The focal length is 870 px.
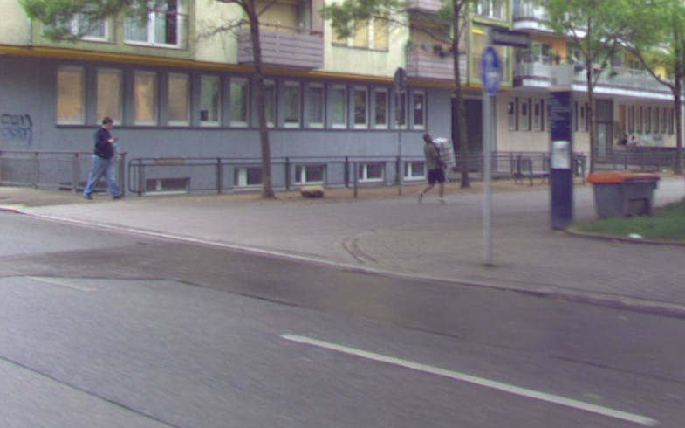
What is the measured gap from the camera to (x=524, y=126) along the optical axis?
45583 millimetres

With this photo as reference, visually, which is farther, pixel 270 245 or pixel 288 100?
pixel 288 100

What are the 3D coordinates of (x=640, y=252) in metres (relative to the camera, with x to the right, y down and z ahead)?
(3.79, 0.47, 10.94)

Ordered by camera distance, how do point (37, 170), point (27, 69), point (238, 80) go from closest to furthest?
point (37, 170) → point (27, 69) → point (238, 80)

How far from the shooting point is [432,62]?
1440 inches

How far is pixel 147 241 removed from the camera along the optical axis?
13707mm

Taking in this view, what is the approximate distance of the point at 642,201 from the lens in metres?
15.0

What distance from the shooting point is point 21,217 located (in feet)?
57.0

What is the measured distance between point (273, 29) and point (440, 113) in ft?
40.3

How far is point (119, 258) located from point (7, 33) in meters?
15.0

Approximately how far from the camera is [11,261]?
36.9ft

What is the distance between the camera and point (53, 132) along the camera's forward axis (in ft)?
86.2

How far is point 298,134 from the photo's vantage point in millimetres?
33480

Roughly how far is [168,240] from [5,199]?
9514 mm

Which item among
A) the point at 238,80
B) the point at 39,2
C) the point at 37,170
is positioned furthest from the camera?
the point at 238,80

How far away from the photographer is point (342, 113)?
3542cm

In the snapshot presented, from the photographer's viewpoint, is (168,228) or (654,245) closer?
(654,245)

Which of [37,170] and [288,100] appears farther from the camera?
[288,100]

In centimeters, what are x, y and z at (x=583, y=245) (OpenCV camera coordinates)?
(330, 41, 1180)

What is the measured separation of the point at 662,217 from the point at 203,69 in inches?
718

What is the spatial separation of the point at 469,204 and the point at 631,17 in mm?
10668

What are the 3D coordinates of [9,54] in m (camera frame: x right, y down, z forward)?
(-9.17, -4.34, 24.49)

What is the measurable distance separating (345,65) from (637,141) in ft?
95.1
